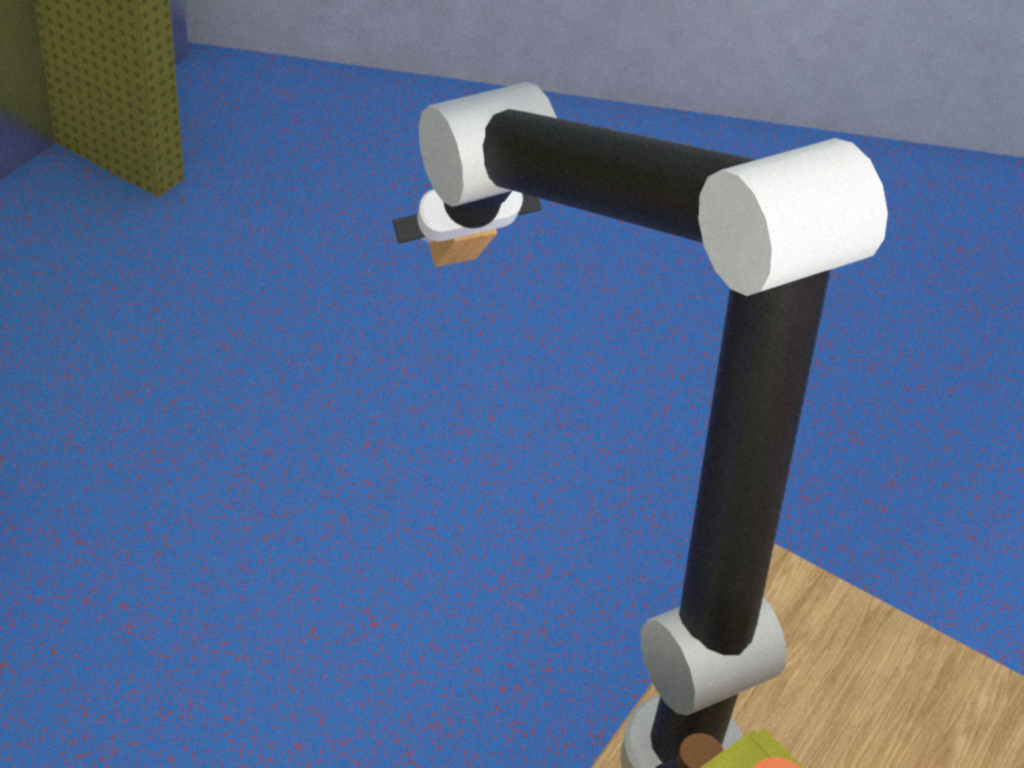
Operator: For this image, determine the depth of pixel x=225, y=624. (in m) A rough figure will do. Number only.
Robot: 2.5
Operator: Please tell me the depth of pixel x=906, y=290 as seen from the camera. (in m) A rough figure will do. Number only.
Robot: 3.2
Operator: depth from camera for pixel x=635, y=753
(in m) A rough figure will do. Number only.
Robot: 1.3
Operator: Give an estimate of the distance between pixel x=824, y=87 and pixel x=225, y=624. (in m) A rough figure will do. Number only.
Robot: 1.8
